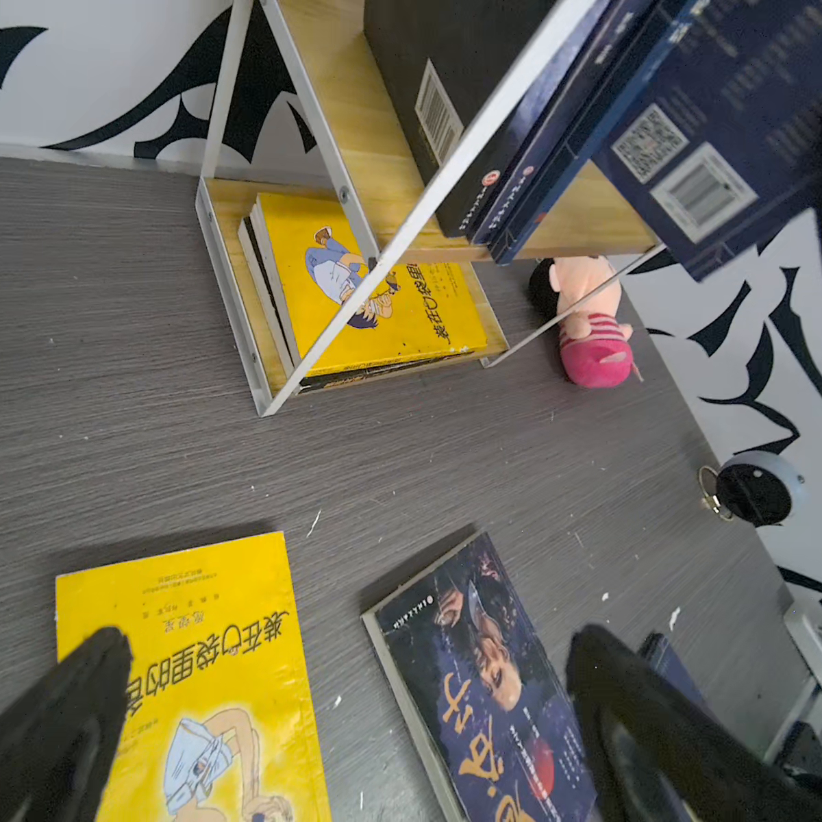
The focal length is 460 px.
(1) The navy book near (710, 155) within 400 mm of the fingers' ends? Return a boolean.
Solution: True
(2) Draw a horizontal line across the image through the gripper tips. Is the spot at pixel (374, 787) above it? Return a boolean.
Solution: False
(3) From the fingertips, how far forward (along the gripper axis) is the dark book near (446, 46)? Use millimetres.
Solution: 187
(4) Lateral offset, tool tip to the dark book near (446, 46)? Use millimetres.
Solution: 48 to the right
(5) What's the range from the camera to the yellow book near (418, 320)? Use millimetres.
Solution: 422
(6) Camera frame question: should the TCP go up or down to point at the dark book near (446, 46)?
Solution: up
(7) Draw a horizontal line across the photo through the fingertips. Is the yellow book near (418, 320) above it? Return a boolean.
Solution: True
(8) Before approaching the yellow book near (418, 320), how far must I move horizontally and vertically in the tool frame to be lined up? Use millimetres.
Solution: 72 to the right / 46 down
